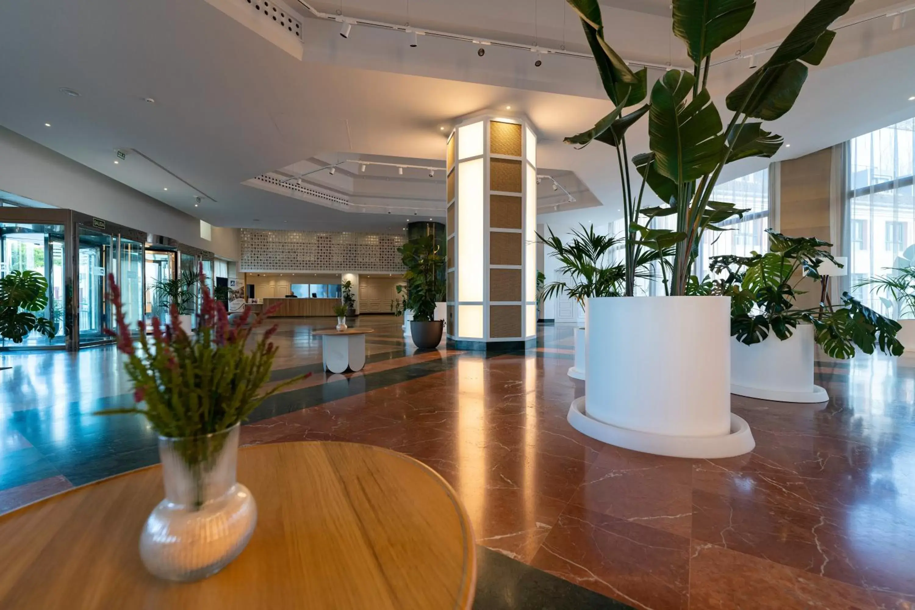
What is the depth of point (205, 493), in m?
0.644
